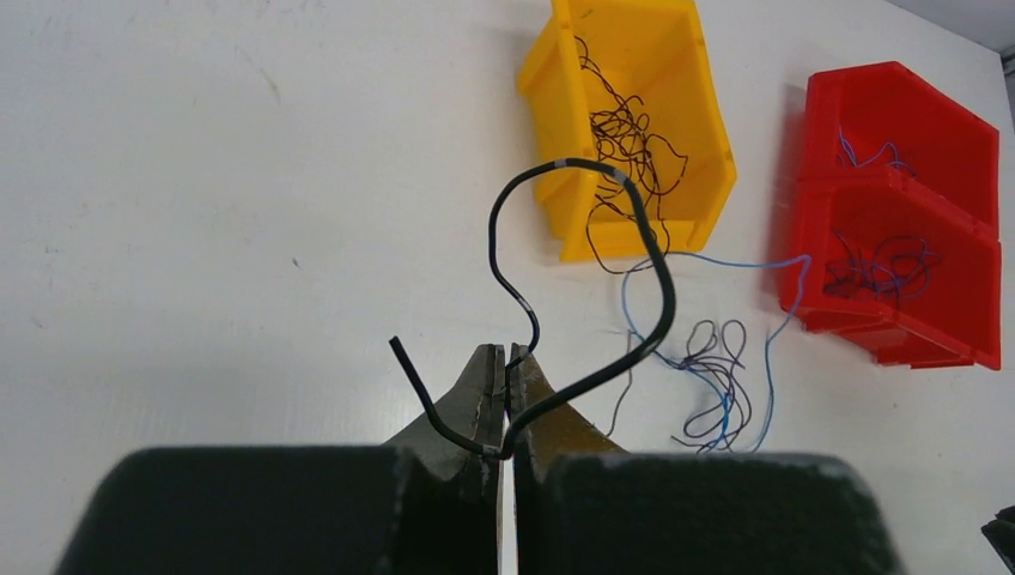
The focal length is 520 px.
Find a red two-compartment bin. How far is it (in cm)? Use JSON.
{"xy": [897, 186], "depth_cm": 41.2}
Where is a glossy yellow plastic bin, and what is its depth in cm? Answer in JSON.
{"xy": [643, 36], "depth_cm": 39.3}
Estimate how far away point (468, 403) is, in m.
0.098
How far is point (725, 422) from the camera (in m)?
0.404
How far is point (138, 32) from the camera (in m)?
0.314
